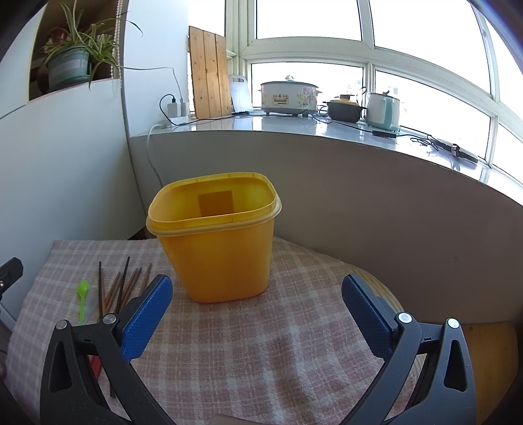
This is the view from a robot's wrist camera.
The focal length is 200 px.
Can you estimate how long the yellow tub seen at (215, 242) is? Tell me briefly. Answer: 16.6cm.
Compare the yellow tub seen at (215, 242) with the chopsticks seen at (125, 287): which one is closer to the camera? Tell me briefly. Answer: Closer: the yellow tub
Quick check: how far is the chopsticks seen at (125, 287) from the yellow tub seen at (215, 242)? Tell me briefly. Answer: Just about 20.3cm.
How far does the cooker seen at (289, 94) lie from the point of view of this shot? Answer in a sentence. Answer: The depth is 66.8cm.
